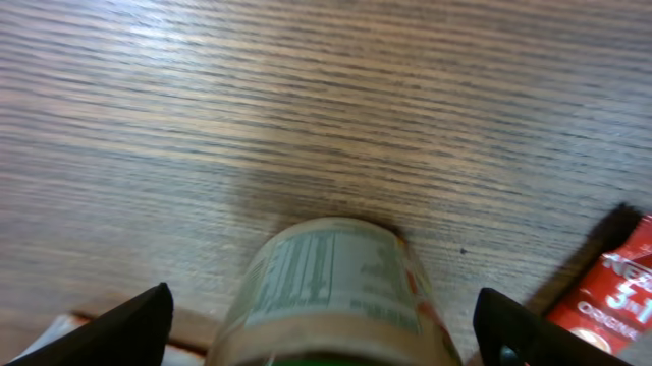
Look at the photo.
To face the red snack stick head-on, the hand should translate 0.096m right and 0.016m down.
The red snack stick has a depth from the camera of 0.112m.
